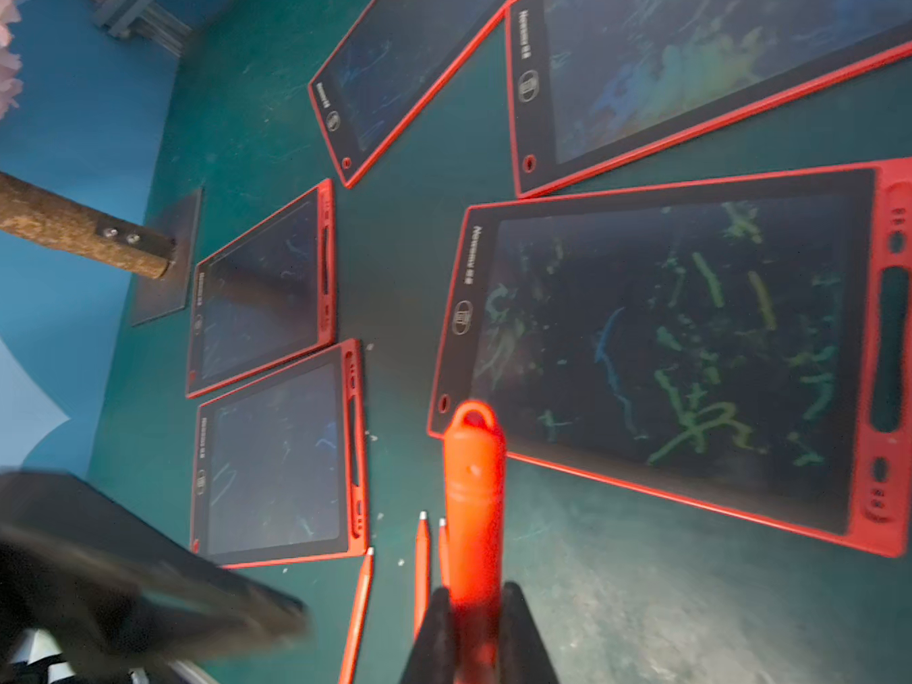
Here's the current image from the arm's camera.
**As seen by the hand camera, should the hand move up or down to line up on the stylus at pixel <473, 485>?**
Up

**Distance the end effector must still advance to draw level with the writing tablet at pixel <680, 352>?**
About 134 mm

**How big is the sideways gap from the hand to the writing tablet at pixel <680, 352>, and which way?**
Right by 101 mm

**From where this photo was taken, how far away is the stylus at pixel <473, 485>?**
About 82 mm

